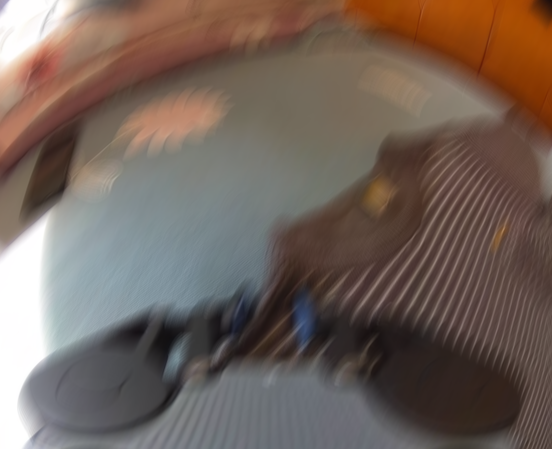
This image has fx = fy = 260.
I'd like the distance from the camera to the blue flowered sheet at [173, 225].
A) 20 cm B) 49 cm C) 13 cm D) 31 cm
A
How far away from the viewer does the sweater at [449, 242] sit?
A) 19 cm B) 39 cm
A
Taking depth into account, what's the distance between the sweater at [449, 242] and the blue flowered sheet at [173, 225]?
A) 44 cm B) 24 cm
B
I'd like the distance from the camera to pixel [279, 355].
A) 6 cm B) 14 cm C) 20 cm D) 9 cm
B
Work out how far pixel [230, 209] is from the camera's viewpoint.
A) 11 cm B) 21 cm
B
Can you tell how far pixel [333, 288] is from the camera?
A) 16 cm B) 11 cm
A
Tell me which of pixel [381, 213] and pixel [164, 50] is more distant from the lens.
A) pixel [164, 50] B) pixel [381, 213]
A
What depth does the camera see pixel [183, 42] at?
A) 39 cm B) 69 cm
A
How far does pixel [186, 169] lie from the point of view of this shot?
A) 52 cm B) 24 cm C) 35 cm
B
